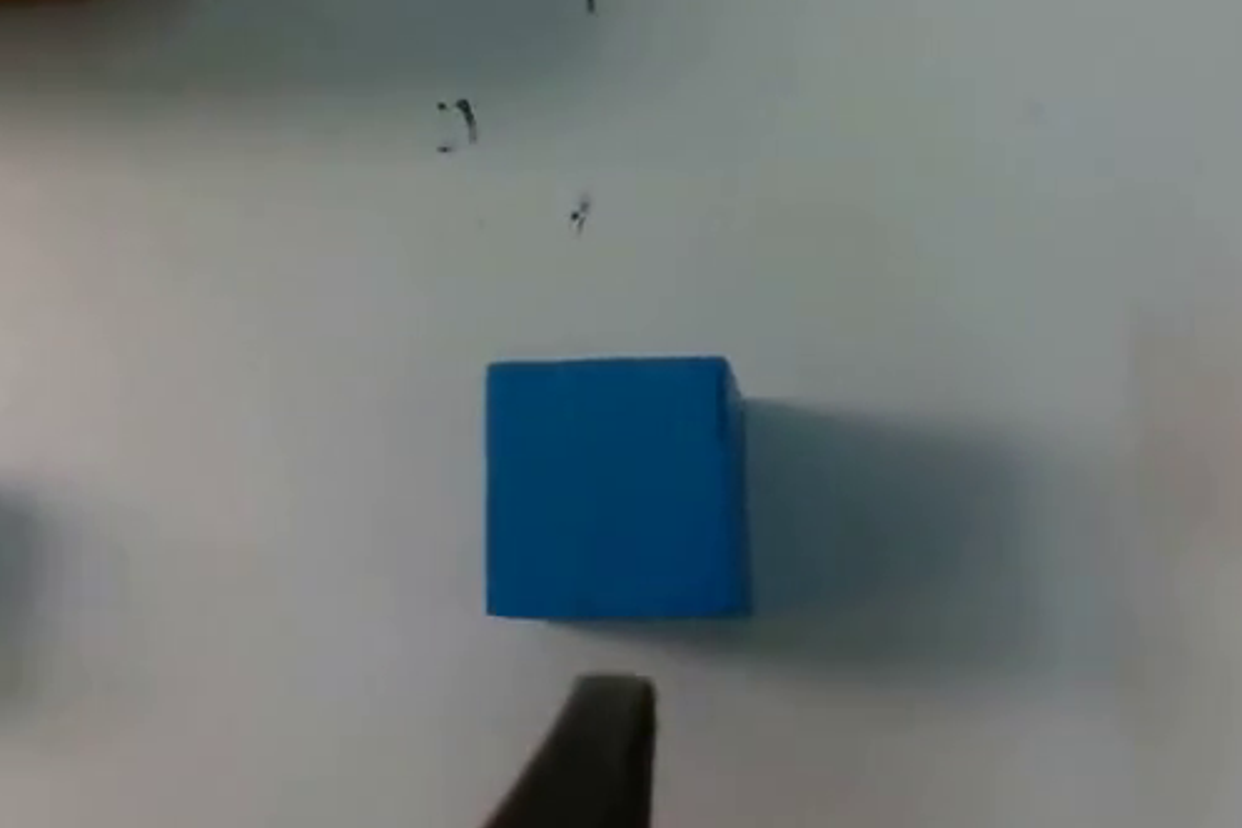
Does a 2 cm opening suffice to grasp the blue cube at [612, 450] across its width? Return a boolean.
False
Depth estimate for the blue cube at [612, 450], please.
29.9 cm.
